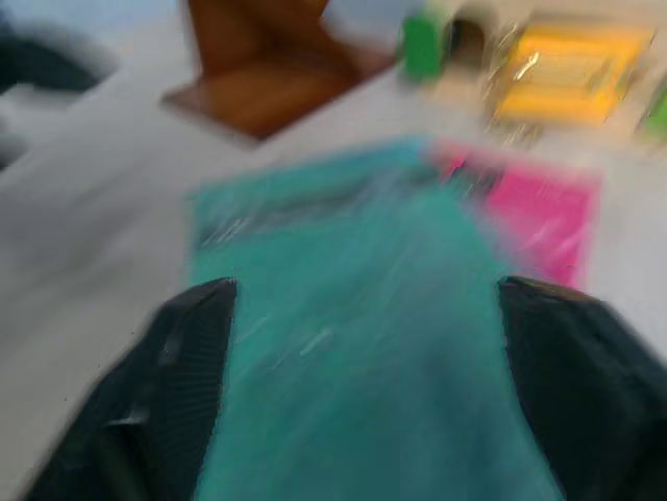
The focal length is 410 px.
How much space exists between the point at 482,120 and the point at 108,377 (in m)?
0.381

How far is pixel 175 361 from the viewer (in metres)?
0.067

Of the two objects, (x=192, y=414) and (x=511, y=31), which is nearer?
(x=192, y=414)

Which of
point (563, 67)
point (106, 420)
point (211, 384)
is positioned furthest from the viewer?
point (563, 67)

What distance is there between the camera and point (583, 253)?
0.218 meters

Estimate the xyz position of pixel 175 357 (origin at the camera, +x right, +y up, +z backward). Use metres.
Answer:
(-0.025, -0.017, -0.068)

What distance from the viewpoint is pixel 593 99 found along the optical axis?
1.062 feet

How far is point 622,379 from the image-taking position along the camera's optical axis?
6.1cm

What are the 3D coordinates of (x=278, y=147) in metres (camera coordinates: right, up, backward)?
(-0.043, 0.090, -0.354)

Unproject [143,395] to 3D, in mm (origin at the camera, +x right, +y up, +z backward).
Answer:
(-28, -21, -61)

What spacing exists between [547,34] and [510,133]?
0.078m

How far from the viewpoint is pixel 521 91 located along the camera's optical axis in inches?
12.97

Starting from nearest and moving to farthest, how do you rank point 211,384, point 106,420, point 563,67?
1. point 106,420
2. point 211,384
3. point 563,67

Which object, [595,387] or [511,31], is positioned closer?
[595,387]

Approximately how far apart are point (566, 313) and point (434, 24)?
0.348 meters

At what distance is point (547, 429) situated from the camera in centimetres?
7.6

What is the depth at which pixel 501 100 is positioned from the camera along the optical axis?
34.4cm

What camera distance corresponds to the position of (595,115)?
0.334 meters

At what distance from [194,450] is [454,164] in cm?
25.3

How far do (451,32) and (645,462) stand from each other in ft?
1.294

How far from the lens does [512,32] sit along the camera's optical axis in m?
0.334

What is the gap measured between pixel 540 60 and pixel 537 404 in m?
0.319

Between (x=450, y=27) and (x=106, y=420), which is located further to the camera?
(x=450, y=27)
